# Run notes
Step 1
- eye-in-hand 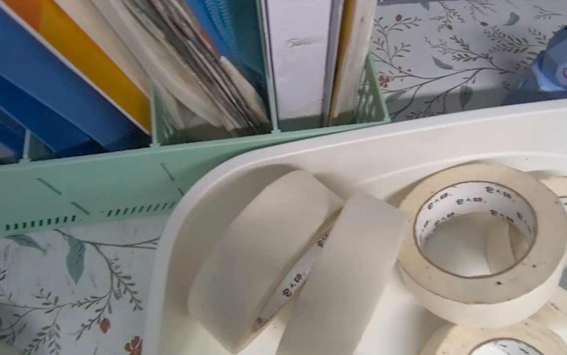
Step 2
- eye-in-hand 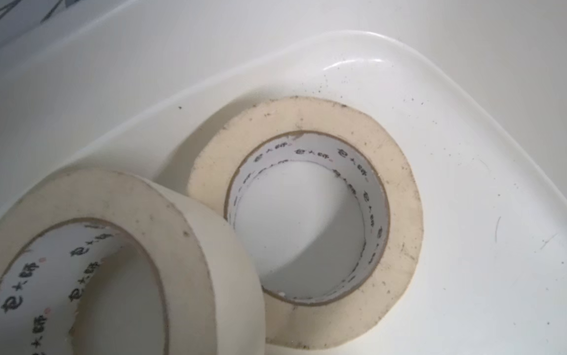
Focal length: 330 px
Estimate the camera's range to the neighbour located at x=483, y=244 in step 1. 27.5 cm.
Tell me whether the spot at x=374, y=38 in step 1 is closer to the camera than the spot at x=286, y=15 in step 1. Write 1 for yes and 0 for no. 0
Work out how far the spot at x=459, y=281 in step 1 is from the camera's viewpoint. The spot at x=459, y=281 in step 1 sits about 20.0 cm away.
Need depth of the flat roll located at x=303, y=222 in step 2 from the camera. The flat roll located at x=303, y=222 in step 2 sits about 19.5 cm away.
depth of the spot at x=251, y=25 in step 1 27.0 cm from the camera.
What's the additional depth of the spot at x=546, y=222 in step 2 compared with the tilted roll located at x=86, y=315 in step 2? 4.3 cm behind.
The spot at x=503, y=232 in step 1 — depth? The spot at x=503, y=232 in step 1 sits about 24.6 cm away.
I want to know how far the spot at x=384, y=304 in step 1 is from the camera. About 25.9 cm from the camera.
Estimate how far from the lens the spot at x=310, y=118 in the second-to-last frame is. It's about 30.2 cm away.
